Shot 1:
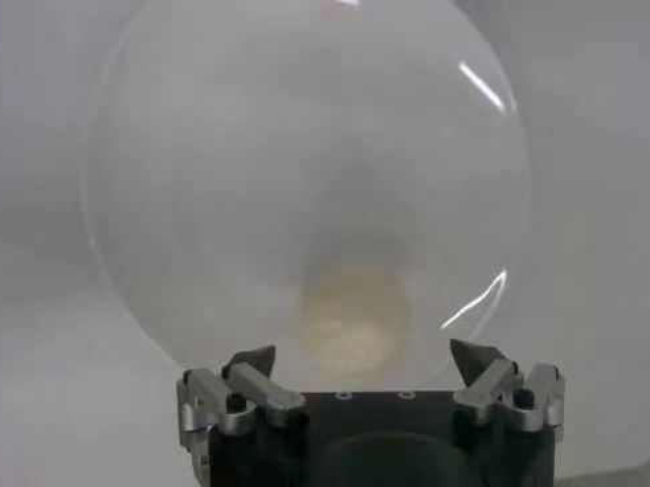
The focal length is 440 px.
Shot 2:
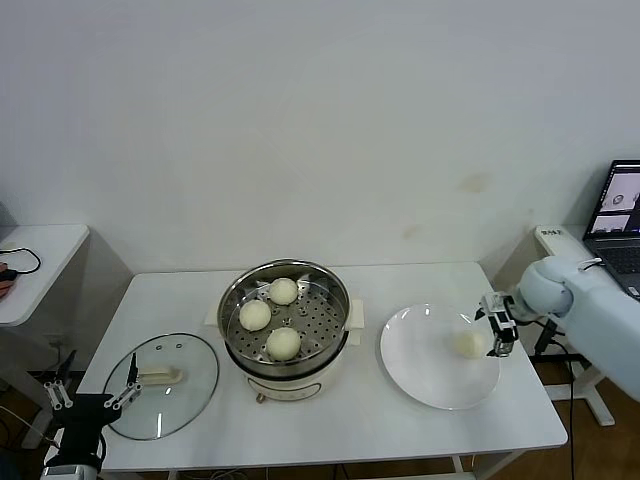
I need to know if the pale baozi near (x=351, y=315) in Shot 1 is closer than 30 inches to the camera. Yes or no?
Yes

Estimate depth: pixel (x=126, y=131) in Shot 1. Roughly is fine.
11 inches

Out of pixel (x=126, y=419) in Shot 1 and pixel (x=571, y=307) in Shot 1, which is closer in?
Pixel (x=126, y=419) in Shot 1

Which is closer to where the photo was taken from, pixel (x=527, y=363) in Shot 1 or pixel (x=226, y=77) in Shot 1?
Pixel (x=226, y=77) in Shot 1

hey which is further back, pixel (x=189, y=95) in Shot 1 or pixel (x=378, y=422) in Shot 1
Pixel (x=189, y=95) in Shot 1

